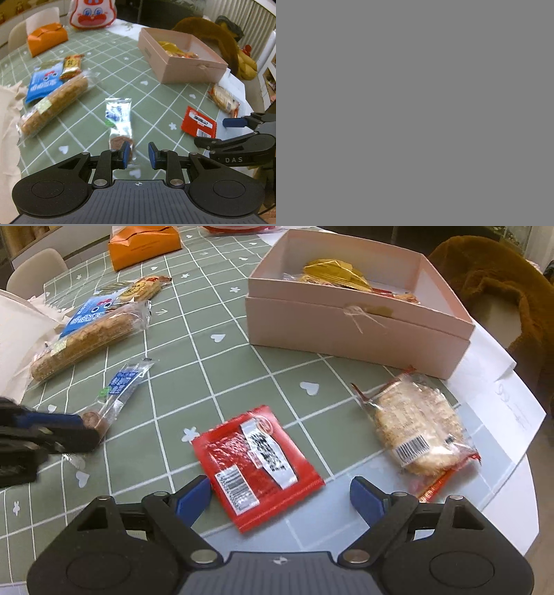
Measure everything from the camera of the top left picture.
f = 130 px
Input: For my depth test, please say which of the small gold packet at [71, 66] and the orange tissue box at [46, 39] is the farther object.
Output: Farther: the orange tissue box
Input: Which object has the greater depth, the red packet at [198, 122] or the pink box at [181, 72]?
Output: The pink box.
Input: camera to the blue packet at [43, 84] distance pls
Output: Around 20.9 cm.
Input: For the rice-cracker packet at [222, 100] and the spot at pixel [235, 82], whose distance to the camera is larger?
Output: I think the spot at pixel [235, 82].
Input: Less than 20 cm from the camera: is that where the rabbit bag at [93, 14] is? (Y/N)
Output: N
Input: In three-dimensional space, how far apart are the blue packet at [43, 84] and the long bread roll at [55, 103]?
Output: approx 8.5 cm
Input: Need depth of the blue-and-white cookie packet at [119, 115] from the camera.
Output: The depth is 19.8 cm.
